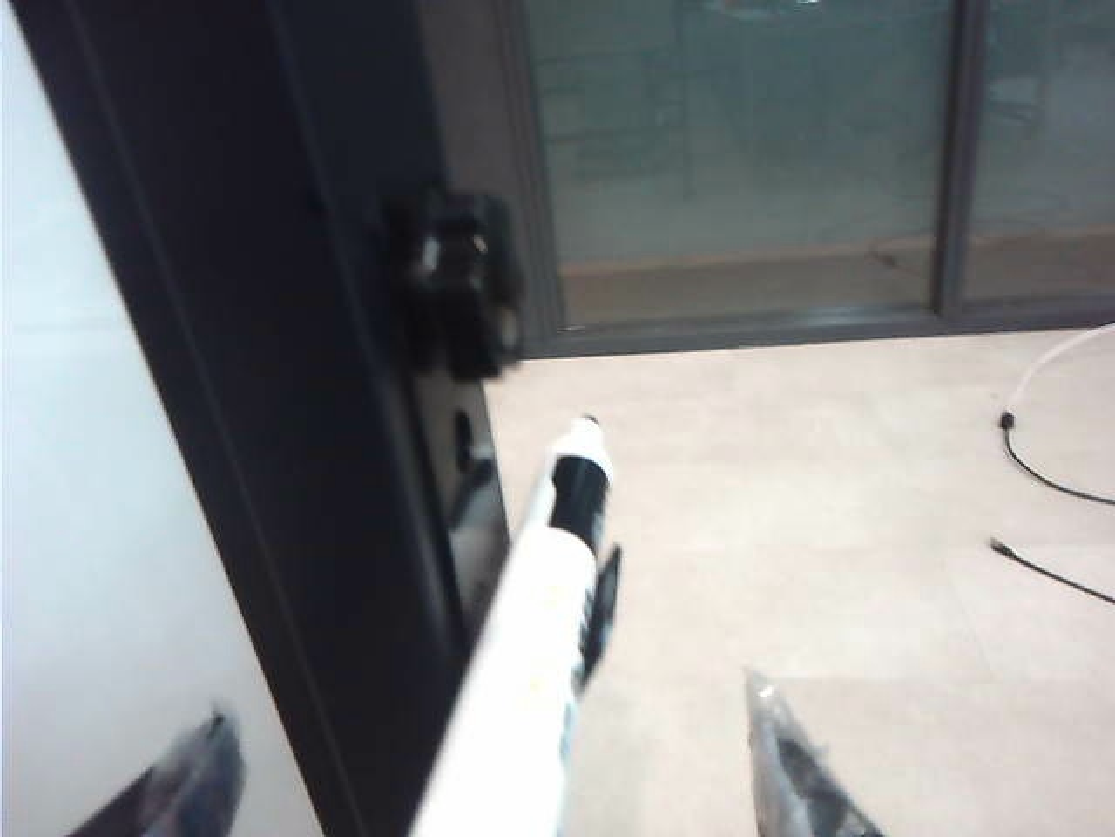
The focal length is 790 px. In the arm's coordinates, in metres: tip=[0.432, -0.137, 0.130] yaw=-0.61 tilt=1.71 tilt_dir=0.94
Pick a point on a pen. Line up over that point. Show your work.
Pen: at (527, 661)
Going straight down, the gripper lands at: (493, 724)
Offset right in the image: about 0.004 m
Offset up in the image: about 0.006 m
Image right, in the arm's axes = (cos(yaw), sin(yaw)) = (cos(-0.61), sin(-0.61)) = (0.820, -0.573)
Image up, in the arm's axes = (-sin(yaw), cos(yaw)) = (0.573, 0.820)
Move = offset right * image right + offset up * image up = 0.004 * (0.820, -0.573) + 0.006 * (0.573, 0.820) = (0.007, 0.003) m
Goal = tip + move = (0.432, -0.137) + (0.007, 0.003) = (0.439, -0.134) m
Length of the move = sqrt(0.007^2 + 0.003^2) = 0.008 m
Already lined up (within 0.02 m)? 0.008 < 0.02, so yes
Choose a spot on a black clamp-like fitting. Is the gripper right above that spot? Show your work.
Black clamp-like fitting: at (457, 281)
Going straight down, the gripper lands at: (493, 724)
Offset right in the image: about 0.002 m
Offset up in the image: about 0.013 m
Image right, in the arm's axes = (cos(yaw), sin(yaw)) = (cos(-0.61), sin(-0.61)) = (0.820, -0.573)
Image up, in the arm's axes = (-sin(yaw), cos(yaw)) = (0.573, 0.820)
Move = offset right * image right + offset up * image up = 0.002 * (0.820, -0.573) + 0.013 * (0.573, 0.820) = (0.009, 0.010) m
Goal = tip + move = (0.432, -0.137) + (0.009, 0.010) = (0.441, -0.127) m
Length of the move = sqrt(0.009^2 + 0.010^2) = 0.013 m
Lined up (within 0.02 m)? 0.013 < 0.02, so yes
